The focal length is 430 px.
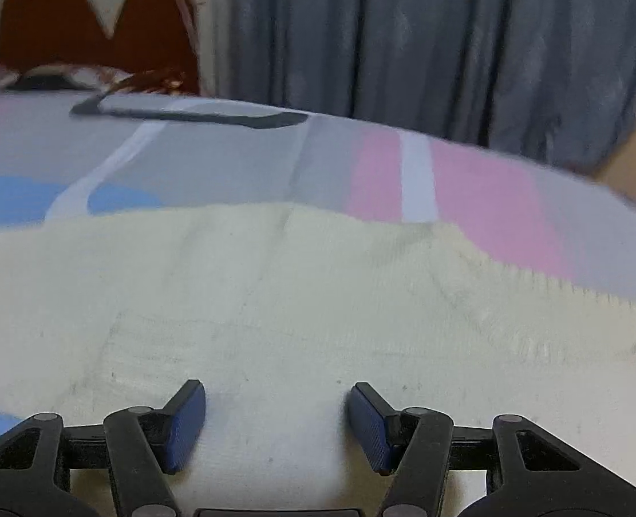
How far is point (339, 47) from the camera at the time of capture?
106.2 centimetres

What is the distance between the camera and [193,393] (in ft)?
0.400

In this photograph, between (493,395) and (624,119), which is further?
(624,119)

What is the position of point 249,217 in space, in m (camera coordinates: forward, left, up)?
(0.239, 0.038, 0.023)

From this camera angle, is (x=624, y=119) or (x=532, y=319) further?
(x=624, y=119)

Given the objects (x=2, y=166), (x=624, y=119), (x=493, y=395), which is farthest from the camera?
(x=624, y=119)

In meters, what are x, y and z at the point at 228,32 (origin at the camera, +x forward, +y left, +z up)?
(1.142, 0.253, 0.686)

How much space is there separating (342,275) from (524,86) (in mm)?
1058

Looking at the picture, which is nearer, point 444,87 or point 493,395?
point 493,395

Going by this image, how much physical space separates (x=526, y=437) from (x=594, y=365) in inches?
5.08

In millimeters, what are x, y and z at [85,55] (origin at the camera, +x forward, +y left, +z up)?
(1231, 798, 738)

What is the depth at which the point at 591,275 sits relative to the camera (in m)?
0.233

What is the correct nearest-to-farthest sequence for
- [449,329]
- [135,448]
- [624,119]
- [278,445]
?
[135,448]
[278,445]
[449,329]
[624,119]

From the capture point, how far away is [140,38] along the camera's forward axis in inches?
46.57

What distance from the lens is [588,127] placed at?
3.159 ft

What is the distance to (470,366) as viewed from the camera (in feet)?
0.552

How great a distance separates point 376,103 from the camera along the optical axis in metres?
1.145

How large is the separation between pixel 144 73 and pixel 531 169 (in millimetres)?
1229

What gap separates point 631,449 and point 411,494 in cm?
14.5

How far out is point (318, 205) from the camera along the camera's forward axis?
0.863 feet

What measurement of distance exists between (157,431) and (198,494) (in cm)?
4.4

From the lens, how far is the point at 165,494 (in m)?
0.058

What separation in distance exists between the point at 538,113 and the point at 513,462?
1.175 m
